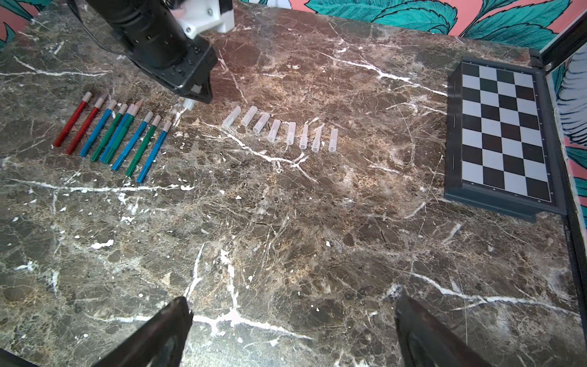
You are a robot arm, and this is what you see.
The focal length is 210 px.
Input: Tell me whether the checkerboard at column 505, row 133 is left or right of the end effector. Answer in JSON.
Output: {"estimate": "right"}
Input: what depth is the checkerboard at column 505, row 133 at
(in mm) A rough figure will do. Answer in JSON.
Output: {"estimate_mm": 309}
Input: Up or down from the gripper's aim in the wrist cam: how far to the checkerboard at column 505, row 133? (in mm) A rough figure will do. Answer in JSON. Positive means down.
Output: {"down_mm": -19}
